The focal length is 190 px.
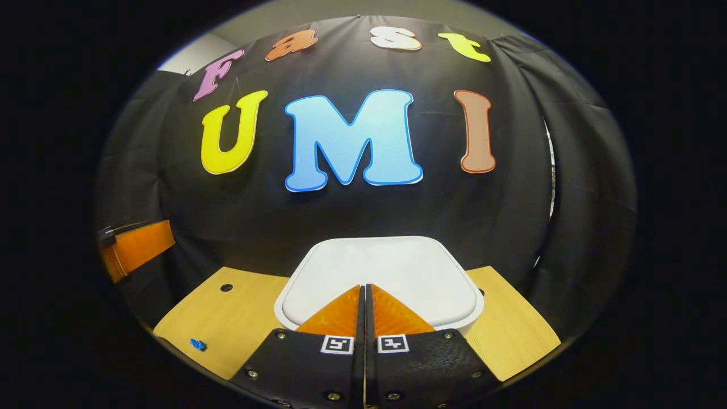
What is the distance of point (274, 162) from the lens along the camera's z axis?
0.46 meters

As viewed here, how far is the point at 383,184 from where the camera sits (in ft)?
1.46

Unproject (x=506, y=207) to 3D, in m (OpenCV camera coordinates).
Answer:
(0.507, -0.061, 0.501)

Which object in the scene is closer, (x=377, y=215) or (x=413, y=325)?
(x=413, y=325)

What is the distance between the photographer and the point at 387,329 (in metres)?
0.08

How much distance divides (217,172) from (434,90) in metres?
0.71

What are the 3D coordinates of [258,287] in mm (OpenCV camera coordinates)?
(-373, 272, 573)

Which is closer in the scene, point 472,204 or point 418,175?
point 418,175

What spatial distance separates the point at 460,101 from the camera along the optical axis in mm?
356

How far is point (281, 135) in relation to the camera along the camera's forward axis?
427 millimetres

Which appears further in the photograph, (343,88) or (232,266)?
(232,266)

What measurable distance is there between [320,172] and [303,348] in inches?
17.21

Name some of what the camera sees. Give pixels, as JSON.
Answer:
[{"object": "white lid", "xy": [380, 272]}]

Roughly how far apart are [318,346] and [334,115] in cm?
48.3

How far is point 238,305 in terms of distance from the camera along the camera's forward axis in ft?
1.50

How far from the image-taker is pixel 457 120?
383 mm

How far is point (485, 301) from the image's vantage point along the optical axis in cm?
43.0

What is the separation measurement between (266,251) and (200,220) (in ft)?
1.17
